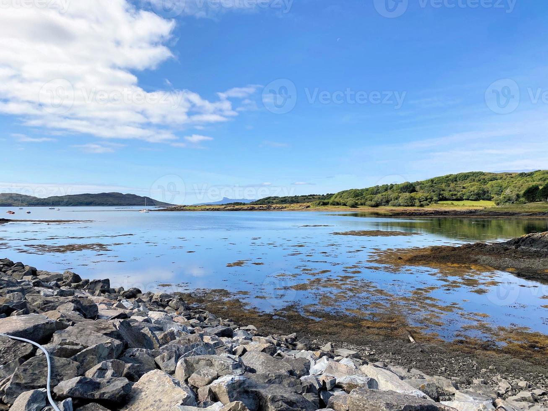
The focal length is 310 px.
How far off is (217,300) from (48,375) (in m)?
9.88

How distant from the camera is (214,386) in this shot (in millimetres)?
3930

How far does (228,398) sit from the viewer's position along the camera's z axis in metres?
3.77

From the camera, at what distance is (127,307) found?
10.4m

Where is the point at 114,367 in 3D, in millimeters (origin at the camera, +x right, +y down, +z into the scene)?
(-2144, 2180, 4156)

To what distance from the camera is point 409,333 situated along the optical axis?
9.44 metres

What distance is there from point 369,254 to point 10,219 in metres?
87.7

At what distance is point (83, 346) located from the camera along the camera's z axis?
15.3ft

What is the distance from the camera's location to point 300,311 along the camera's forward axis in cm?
1172

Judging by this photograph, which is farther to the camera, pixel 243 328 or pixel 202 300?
pixel 202 300

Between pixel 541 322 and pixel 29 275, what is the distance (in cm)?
2010

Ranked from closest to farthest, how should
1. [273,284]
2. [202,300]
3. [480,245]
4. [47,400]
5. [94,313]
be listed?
[47,400], [94,313], [202,300], [273,284], [480,245]

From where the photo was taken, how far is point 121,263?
21.5m

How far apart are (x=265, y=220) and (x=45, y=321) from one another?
238 feet

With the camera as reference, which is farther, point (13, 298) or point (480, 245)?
point (480, 245)

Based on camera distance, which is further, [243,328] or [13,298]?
[243,328]

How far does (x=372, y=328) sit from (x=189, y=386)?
7.41 m

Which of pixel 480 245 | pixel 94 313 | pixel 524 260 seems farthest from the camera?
pixel 480 245

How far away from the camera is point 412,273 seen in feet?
58.7

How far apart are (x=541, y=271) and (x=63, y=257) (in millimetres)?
32343

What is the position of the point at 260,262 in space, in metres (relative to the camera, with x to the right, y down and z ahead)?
(-0.96, 3.97, 21.44)

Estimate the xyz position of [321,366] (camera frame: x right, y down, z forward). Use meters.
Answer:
(0.91, 3.06, 5.88)

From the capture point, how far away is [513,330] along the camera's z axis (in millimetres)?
9711
